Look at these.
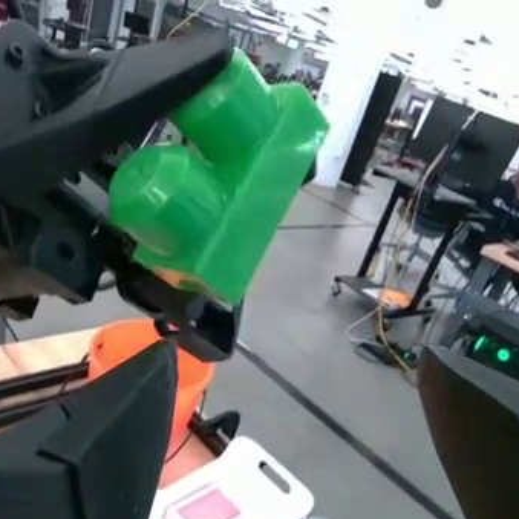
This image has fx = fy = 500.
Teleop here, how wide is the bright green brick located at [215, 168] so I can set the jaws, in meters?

0.039

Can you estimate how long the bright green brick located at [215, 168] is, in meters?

0.059

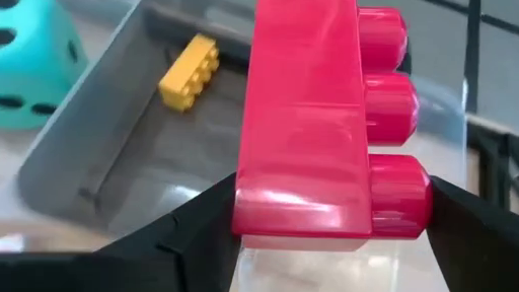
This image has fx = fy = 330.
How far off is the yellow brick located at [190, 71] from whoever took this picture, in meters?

0.287

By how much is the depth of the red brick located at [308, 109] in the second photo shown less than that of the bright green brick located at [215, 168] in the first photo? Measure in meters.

0.037

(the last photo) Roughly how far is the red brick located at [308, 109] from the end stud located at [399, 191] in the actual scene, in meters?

0.036

